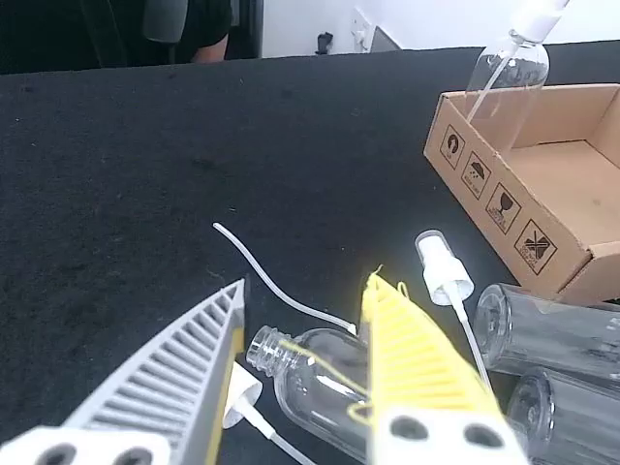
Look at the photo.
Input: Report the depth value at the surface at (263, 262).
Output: 26.8 cm
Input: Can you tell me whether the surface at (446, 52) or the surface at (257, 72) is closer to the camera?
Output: the surface at (257, 72)
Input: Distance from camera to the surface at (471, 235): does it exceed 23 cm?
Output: yep
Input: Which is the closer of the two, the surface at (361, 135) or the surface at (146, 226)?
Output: the surface at (146, 226)
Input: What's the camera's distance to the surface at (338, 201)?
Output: 31.3 cm
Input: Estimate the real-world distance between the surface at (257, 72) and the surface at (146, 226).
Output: 22.3 cm
